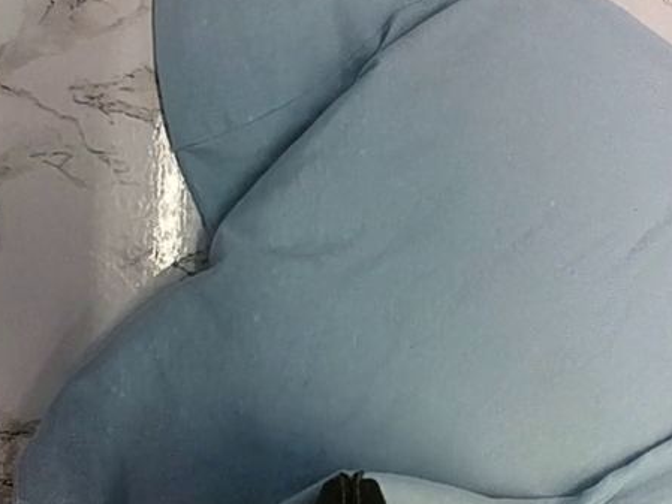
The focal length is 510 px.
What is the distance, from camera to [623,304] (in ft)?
0.88

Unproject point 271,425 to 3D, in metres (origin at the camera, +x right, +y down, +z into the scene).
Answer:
(-0.023, 0.062, 0.174)

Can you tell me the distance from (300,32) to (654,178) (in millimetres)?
244

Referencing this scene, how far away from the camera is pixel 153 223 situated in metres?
0.16

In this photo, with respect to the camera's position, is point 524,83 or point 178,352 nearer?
point 178,352

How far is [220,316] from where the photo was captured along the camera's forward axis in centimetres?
16.2

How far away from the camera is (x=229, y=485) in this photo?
0.544ft

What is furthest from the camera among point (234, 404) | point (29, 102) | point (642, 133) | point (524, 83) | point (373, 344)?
point (642, 133)

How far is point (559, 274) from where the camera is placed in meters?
0.24

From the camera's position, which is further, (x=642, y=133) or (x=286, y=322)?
(x=642, y=133)

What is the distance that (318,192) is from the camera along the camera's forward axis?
0.571ft

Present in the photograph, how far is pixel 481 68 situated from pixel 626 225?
137mm

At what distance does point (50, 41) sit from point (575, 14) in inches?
10.16

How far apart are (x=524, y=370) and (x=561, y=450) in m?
0.07

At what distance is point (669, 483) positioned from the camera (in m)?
0.31

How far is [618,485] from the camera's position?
0.27 m

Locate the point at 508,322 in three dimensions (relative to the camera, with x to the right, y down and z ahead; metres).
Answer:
(0.079, 0.033, 0.222)
